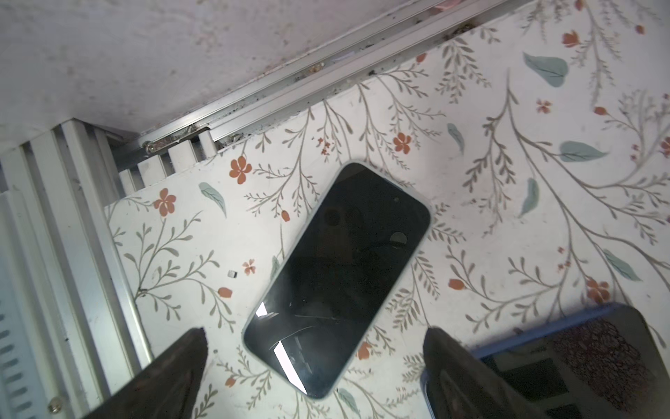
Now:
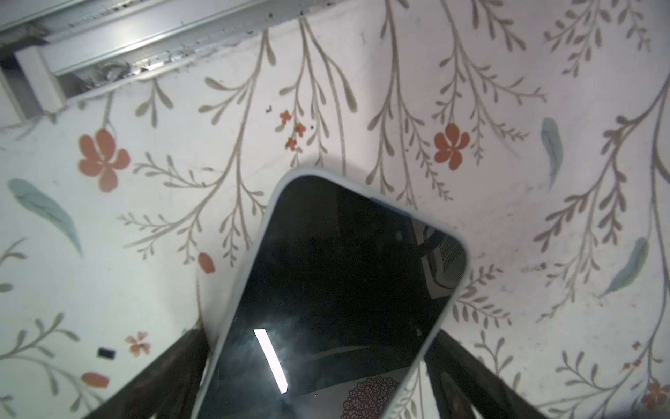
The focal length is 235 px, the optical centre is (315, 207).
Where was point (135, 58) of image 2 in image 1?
[246, 130]
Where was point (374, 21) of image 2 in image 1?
[355, 96]
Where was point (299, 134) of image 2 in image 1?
[327, 147]
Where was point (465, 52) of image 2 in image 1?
[399, 102]
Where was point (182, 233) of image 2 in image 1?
[273, 201]
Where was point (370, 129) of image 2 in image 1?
[360, 140]
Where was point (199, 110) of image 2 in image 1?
[282, 142]
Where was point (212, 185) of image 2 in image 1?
[288, 175]
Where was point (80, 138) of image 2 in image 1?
[231, 161]
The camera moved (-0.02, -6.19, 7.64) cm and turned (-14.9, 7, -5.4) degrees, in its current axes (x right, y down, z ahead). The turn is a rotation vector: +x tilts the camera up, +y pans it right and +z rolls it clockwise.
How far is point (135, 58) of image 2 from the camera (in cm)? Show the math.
In image 1: (246, 130)
Lens distortion: small, but non-square pixels can throw off triangulation
Depth: about 9.4 cm
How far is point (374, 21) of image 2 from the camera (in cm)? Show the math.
In image 1: (355, 96)
Lens distortion: small, but non-square pixels can throw off triangulation
Depth: about 7.5 cm
